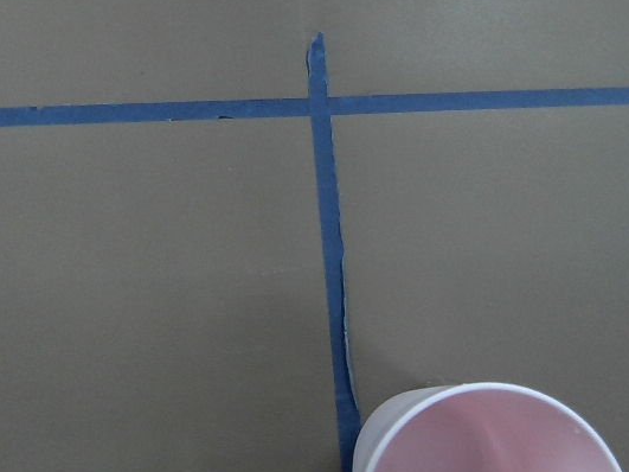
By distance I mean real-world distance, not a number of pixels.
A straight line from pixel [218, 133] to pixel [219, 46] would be 4.8cm long.
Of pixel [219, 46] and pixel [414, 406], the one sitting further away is pixel [219, 46].
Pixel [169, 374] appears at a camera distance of 23.4cm.
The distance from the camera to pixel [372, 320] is 24.5cm.
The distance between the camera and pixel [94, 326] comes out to 23.7cm.
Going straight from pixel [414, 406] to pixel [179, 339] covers 10.3cm.
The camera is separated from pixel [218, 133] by 26.4cm.
